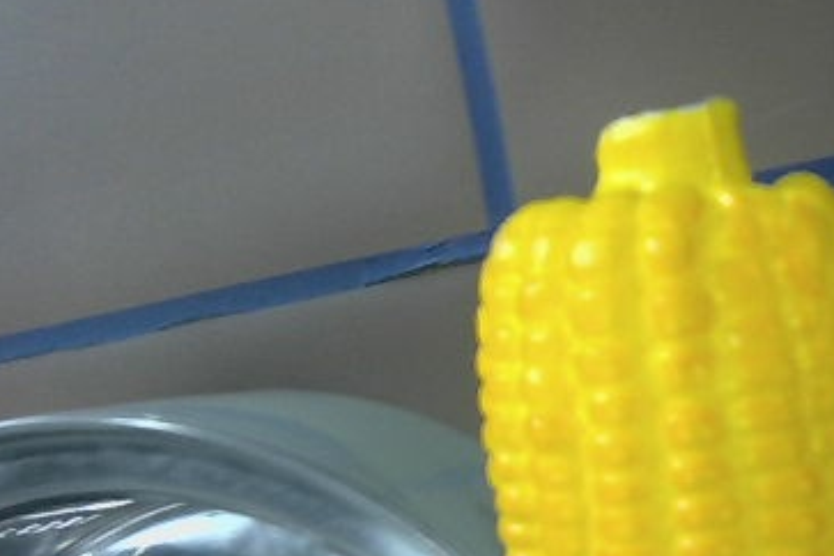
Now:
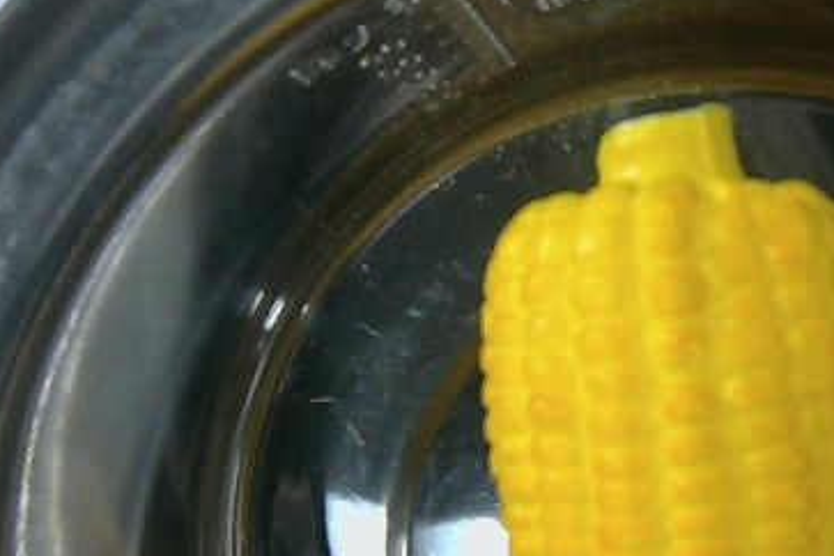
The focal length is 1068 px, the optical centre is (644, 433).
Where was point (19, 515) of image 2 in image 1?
out of view
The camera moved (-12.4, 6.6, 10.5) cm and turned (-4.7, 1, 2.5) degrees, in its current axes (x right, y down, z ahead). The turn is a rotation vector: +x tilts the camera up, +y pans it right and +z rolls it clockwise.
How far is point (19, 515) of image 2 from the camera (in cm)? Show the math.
Same point in image 1: out of view, so can't triangulate
Depth ≈ 16.7 cm
